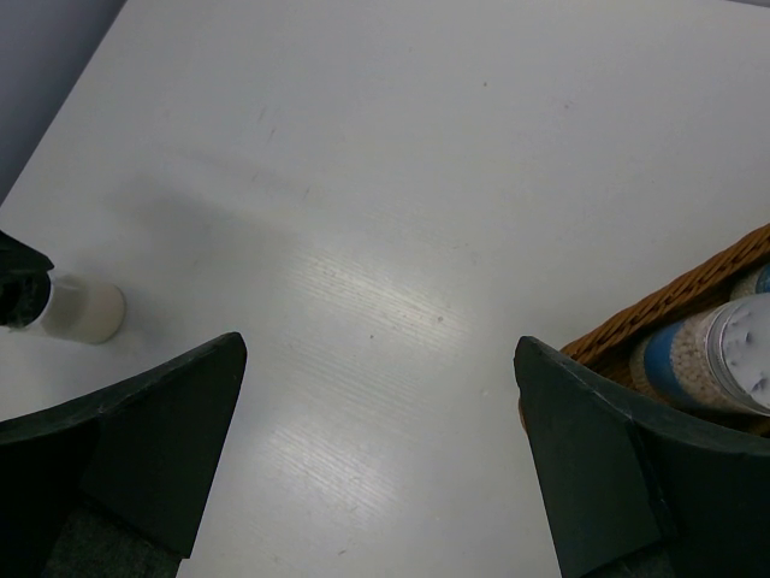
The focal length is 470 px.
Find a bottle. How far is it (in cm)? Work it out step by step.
Pixel: (46, 301)
Edge pixels: (34, 334), (63, 272)
Size in pixels = sqrt((63 - 34)^2 + (334 - 272)^2) = 68 px
Actual size ≈ 5.9 cm
Distance = focal length * actual size / size in pixels = 470 * 5.9 / 68 = 40.8 cm
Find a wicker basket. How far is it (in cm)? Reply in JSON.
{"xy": [704, 288], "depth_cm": 31.8}
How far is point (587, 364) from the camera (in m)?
0.334
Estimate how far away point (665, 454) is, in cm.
6.6
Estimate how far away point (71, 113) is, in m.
0.570
